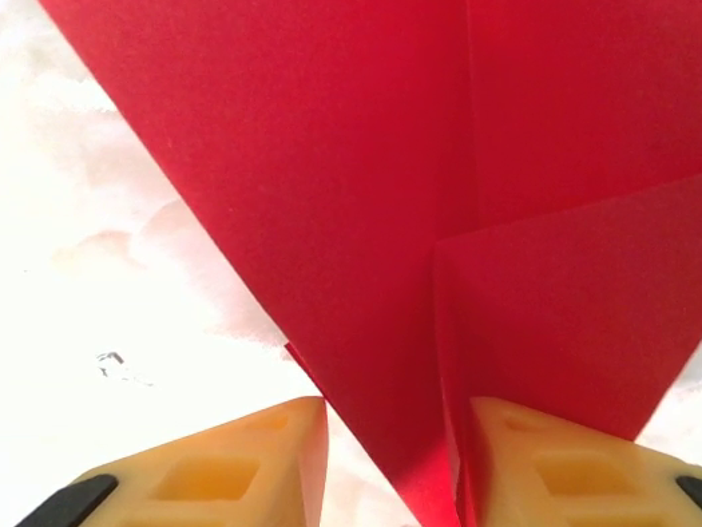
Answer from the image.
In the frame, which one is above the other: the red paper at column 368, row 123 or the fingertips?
the red paper at column 368, row 123
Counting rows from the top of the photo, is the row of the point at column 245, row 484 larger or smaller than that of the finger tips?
larger
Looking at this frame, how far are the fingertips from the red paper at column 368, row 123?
5.3cm
